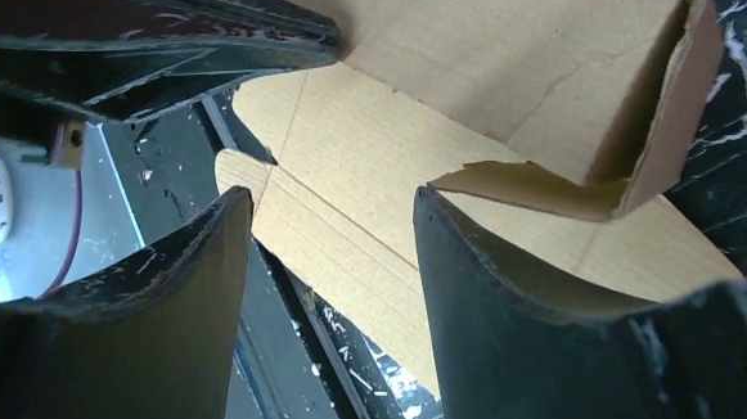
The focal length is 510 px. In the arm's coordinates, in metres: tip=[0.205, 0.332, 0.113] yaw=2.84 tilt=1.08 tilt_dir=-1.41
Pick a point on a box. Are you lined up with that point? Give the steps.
Box: at (503, 52)
Going straight down, the gripper lands at: (481, 183)
Gap right in the picture ≈ 0.049 m
Gap up in the picture ≈ 0.039 m
Picture right, in the arm's axes = (cos(yaw), sin(yaw)) = (cos(2.84), sin(2.84)) = (-0.955, 0.297)
Picture up, in the arm's axes = (-sin(yaw), cos(yaw)) = (-0.297, -0.955)
Move = gap right × picture right + gap up × picture up = 0.049 × (-0.955, 0.297) + 0.039 × (-0.297, -0.955) = (-0.058, -0.023) m
Target = tip + move = (0.205, 0.332) + (-0.058, -0.023) = (0.147, 0.309) m
Distance to move = √((-0.058)² + (-0.023)²) = 0.062 m
Lined up (within 0.02 m)? 0.062 ≥ 0.02, so no
